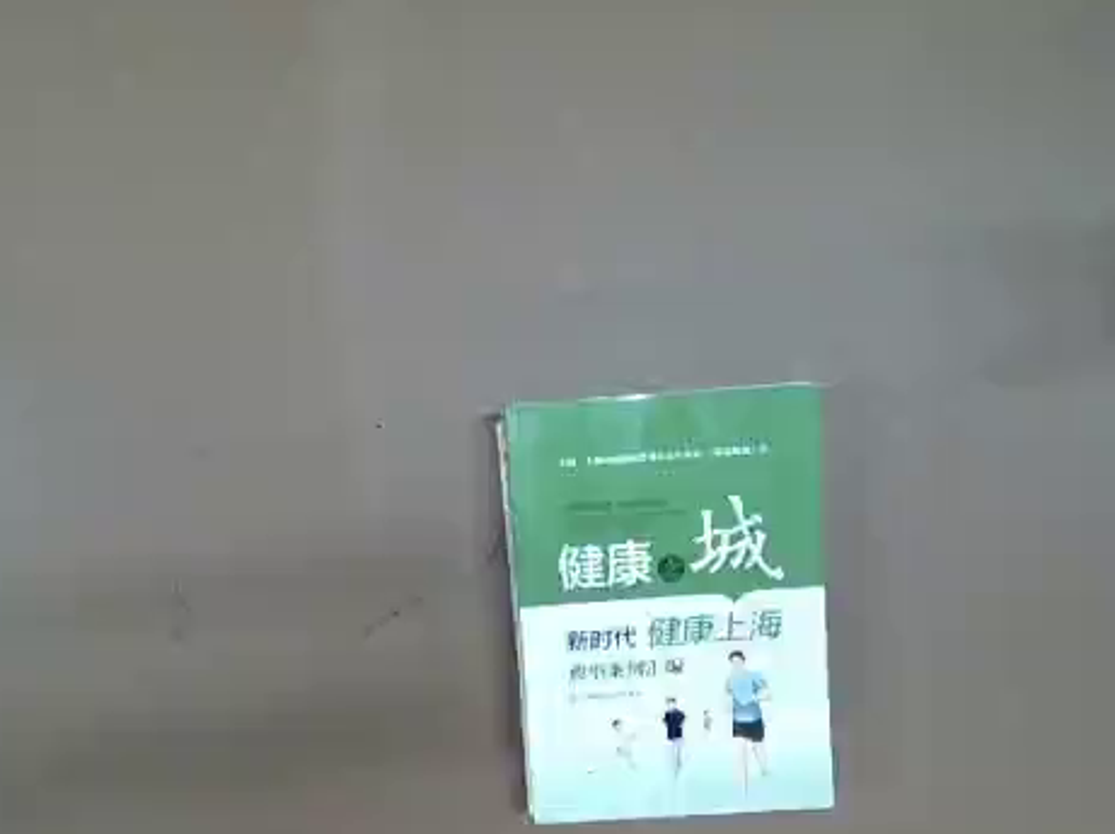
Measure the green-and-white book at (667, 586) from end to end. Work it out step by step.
Real size: about 23.9 cm
Endpoints: (657, 395), (679, 815)
Size in pixels = sqrt((679 - 657)^2 + (815 - 395)^2) = 421 px
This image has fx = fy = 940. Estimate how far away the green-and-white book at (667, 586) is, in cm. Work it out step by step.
Depth = focal length * real size / size in pixels = 940 * 23.9 / 421 = 53.4 cm
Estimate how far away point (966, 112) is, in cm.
53.9
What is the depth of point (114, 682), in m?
0.570
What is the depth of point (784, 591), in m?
0.523
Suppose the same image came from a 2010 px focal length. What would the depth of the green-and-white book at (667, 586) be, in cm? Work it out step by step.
Depth = focal length * real size / size in pixels = 2010 * 23.9 / 421 = 114.1 cm
